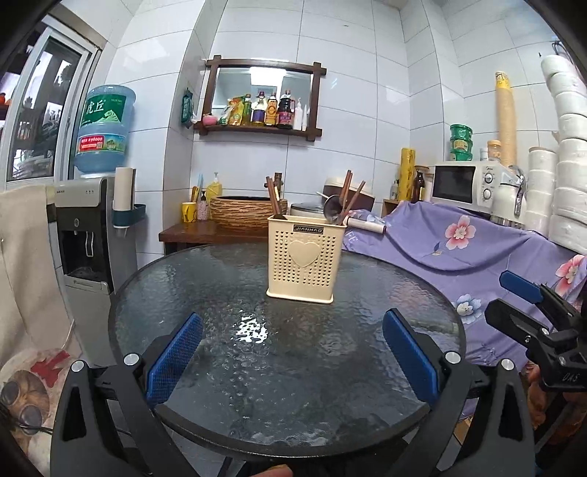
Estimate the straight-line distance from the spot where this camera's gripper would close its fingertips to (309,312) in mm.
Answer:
285

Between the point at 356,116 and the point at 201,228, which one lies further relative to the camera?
the point at 356,116

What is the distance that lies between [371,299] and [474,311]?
1.578 feet

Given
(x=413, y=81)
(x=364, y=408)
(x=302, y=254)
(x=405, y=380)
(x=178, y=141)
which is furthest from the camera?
(x=413, y=81)

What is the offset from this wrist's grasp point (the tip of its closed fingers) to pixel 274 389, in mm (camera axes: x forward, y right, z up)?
(90, -21, -129)

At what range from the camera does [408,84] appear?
125.8 cm

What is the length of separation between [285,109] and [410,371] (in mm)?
1355

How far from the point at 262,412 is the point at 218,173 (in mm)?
1330

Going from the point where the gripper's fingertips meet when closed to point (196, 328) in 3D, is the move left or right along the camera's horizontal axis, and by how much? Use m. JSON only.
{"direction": "left", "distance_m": 0.049}

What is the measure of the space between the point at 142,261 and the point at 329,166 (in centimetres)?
123.0

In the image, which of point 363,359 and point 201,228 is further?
point 201,228

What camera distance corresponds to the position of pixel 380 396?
0.687 feet

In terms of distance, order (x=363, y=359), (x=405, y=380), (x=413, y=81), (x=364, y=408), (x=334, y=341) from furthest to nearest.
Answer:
(x=413, y=81) → (x=334, y=341) → (x=363, y=359) → (x=405, y=380) → (x=364, y=408)

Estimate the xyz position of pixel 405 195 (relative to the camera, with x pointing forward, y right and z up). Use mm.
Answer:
(1290, 720, 327)

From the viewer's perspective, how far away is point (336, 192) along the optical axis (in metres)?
1.185

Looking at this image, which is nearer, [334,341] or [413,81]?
[334,341]

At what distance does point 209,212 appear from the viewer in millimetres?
1196

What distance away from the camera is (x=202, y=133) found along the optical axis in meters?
1.175

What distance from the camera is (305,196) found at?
1400 mm

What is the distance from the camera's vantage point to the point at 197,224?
112.0 centimetres

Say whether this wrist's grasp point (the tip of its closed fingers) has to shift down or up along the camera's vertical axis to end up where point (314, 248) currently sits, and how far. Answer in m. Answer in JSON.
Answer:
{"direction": "up", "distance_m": 0.032}

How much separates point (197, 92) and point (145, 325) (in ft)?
4.481

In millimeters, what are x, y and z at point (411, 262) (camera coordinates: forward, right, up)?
(861, 500, -68)

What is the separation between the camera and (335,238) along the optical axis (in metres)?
0.398

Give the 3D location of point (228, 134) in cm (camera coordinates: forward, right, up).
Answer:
(122.4, -39.6, 68.9)

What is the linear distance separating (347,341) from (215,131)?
4.451 ft

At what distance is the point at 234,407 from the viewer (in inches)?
7.37
